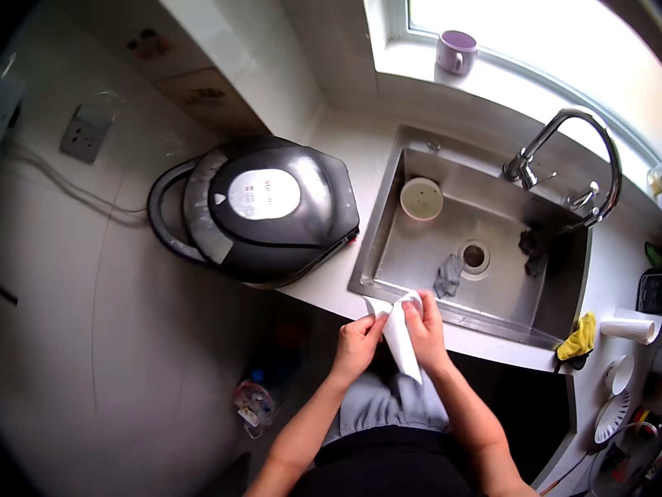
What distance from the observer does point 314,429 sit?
0.34 meters

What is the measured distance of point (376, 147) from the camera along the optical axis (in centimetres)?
61.8

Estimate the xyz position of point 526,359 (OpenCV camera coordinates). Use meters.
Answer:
(0.476, 0.275, 0.443)

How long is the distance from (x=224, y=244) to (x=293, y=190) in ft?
0.51

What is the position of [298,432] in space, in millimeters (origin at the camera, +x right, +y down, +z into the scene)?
(-56, 300, 334)

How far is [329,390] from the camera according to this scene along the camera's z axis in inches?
13.75

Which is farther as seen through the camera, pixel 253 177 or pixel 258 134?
pixel 258 134

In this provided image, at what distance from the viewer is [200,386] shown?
82.9 centimetres

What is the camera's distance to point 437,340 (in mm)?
344

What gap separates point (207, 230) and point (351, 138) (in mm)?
442

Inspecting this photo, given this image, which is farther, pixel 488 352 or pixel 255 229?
pixel 488 352

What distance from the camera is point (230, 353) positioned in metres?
0.96

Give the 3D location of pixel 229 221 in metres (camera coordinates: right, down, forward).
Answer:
(-0.175, -0.046, 0.412)

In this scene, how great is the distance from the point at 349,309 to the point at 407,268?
301 mm

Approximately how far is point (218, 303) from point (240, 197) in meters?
0.50

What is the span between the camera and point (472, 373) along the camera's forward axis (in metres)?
1.55

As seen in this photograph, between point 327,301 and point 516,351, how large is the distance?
0.49 m

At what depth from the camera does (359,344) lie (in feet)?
1.21

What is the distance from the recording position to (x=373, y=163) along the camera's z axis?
2.024ft

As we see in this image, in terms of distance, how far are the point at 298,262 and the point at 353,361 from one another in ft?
0.70
